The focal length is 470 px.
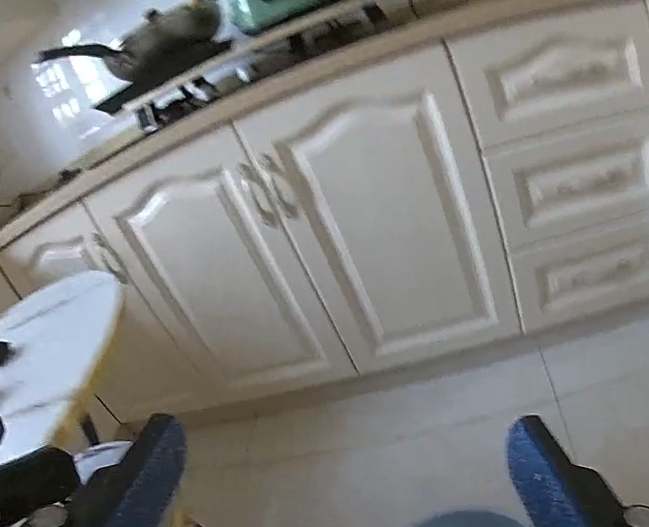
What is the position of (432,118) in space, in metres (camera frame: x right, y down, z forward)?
(0.183, -0.251, 0.772)

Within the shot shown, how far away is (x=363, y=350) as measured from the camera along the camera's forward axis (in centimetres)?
105.8

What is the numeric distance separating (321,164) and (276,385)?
578 mm

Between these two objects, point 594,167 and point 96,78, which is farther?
point 96,78

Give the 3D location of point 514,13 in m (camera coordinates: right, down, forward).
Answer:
(0.304, -0.416, 0.653)

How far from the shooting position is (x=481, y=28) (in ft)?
2.221

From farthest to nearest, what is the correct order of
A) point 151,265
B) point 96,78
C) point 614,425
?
point 96,78, point 151,265, point 614,425

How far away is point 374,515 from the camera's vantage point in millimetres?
845

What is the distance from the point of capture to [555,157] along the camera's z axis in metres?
0.774

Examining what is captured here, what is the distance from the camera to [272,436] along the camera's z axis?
1149 millimetres

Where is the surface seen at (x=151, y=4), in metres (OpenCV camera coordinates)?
(-0.511, -0.765, 1.177)

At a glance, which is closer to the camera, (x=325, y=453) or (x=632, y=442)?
(x=632, y=442)

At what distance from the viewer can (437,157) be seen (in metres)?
0.808

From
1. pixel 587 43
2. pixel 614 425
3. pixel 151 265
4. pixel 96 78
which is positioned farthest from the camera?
pixel 96 78

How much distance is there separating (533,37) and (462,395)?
0.766m

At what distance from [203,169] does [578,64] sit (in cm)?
70.3

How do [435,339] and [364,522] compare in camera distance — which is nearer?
[364,522]

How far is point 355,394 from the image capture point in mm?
1153

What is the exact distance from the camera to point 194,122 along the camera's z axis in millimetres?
814

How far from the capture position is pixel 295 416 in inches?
46.35

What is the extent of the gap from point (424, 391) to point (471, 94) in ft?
2.238

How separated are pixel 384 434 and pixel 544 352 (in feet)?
1.378

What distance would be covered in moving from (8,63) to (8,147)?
31.5 cm
